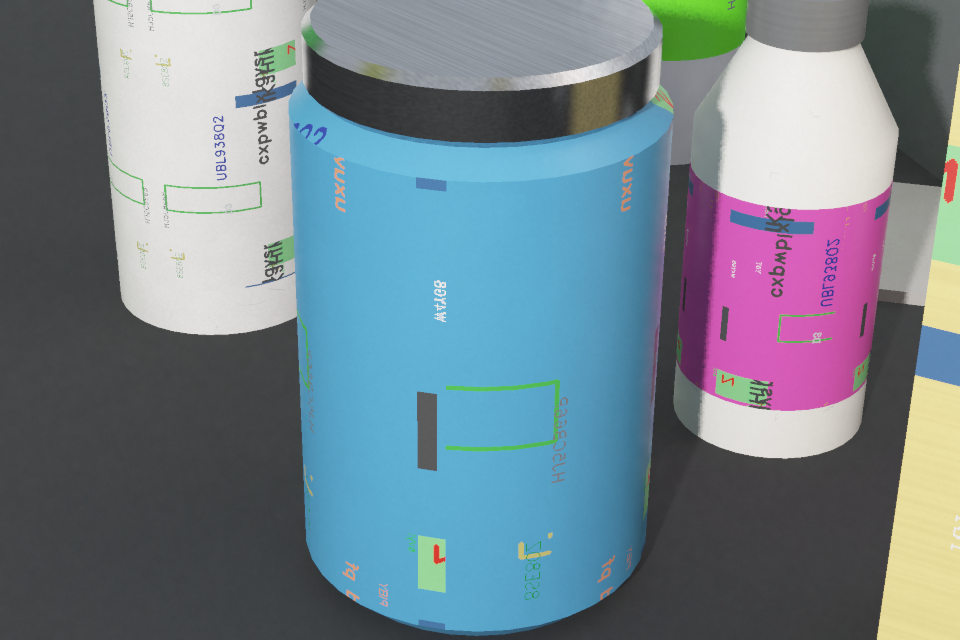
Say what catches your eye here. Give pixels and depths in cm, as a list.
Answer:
- bottle (785, 235): 46.5 cm

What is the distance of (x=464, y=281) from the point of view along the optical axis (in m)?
0.378

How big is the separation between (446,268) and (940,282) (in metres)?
0.099

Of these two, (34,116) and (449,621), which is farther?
(34,116)

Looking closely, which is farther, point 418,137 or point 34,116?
point 34,116

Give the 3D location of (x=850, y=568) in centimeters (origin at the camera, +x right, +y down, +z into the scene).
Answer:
(9.1, 6.1, 45.4)

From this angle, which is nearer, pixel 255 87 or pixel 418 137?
pixel 418 137

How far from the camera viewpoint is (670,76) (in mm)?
651

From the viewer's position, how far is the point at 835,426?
49.8 centimetres

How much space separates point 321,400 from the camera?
41.3 cm

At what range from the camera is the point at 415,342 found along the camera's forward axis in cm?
38.7

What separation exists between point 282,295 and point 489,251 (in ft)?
0.630

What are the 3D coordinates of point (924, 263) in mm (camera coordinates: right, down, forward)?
(143, -18, 591)

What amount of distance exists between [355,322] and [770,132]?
5.00 inches

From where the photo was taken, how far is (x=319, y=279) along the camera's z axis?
398mm

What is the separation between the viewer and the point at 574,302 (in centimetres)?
38.6

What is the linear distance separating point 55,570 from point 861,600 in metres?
0.195

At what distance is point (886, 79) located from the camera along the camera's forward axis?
0.685m
